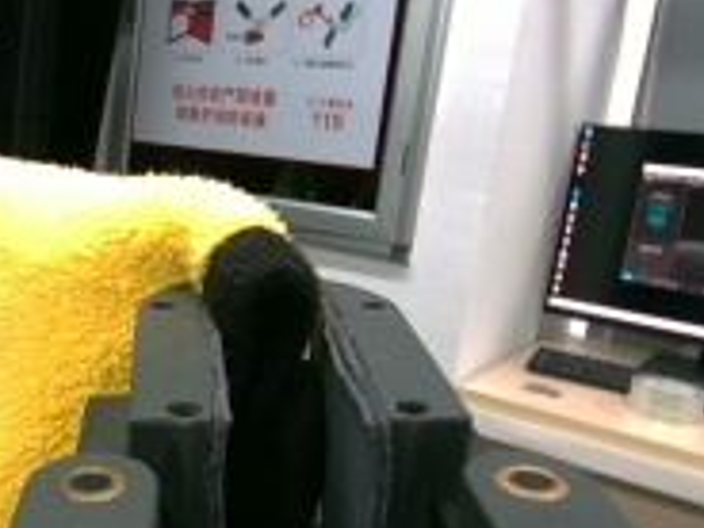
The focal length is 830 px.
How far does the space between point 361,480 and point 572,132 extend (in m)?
1.620

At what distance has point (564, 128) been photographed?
5.179 ft

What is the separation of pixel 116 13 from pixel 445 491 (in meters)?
1.353

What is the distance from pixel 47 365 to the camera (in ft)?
0.392

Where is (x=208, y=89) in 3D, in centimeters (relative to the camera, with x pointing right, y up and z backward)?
(-25.7, 31.0, -147.4)

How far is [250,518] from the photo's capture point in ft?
0.302

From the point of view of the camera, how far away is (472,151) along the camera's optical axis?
4.235 ft

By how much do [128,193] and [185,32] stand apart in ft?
4.750

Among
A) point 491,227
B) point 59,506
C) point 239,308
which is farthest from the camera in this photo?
point 491,227

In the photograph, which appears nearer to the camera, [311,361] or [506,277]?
[311,361]

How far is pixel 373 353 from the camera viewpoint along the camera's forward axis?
91 mm

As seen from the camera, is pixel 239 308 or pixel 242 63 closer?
pixel 239 308

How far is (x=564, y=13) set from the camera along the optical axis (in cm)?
143.3

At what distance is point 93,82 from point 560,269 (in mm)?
927

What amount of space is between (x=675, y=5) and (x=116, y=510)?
190.5 cm

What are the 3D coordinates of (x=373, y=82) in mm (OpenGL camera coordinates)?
(26, 282, -1336)

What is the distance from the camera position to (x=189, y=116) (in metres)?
1.496

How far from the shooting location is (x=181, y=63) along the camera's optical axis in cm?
149.4

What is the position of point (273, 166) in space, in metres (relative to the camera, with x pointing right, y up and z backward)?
(-0.137, 0.166, -1.426)

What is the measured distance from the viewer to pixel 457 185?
4.274ft

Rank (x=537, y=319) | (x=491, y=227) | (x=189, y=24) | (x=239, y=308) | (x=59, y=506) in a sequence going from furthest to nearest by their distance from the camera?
(x=537, y=319)
(x=189, y=24)
(x=491, y=227)
(x=239, y=308)
(x=59, y=506)

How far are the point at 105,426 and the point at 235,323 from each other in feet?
0.067

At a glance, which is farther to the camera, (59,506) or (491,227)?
(491,227)
